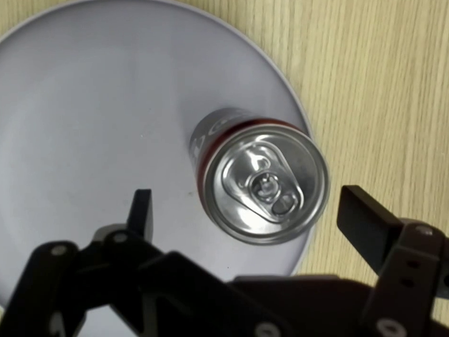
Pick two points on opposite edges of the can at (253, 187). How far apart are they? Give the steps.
True size ≈ 5.5 cm
Edge pixels: (238, 239), (274, 118)
Apparent size = √((274 − 238)² + (239 − 118)²) = 126 px
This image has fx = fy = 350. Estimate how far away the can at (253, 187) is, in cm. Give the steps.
Depth = focal length × true size ÷ apparent size = 350 × 5.5 ÷ 126 = 15.3 cm
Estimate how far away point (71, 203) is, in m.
0.259
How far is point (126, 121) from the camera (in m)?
0.246
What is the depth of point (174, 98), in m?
0.242
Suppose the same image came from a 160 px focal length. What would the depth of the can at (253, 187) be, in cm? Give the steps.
Depth = focal length × true size ÷ apparent size = 160 × 5.5 ÷ 126 = 7.0 cm
